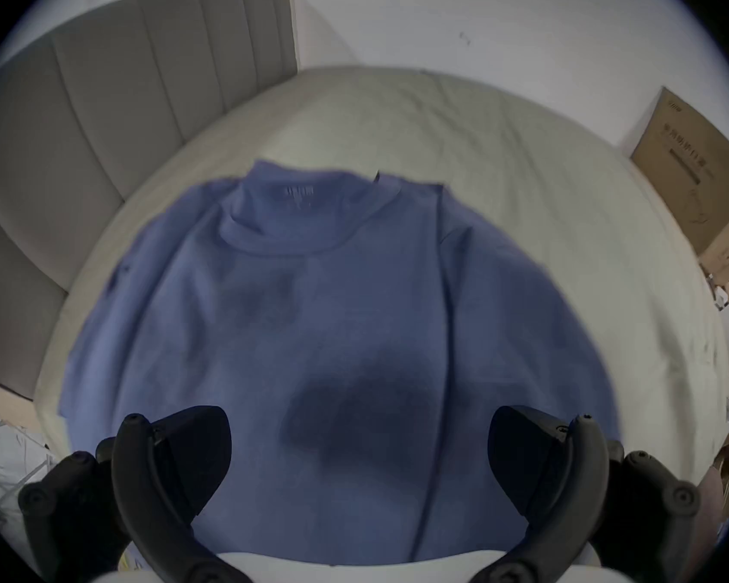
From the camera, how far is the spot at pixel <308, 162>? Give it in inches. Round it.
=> Along the camera's viewing axis, the spot at pixel <308, 162> is 9 inches out.
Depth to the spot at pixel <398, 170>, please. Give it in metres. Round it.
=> The camera is separated from the spot at pixel <398, 170> by 0.23 metres.
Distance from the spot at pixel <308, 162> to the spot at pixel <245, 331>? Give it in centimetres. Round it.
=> The distance from the spot at pixel <245, 331> to the spot at pixel <308, 162> is 19 centimetres.
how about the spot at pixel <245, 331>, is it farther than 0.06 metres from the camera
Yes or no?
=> Yes
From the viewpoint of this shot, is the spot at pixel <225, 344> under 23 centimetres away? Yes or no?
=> Yes
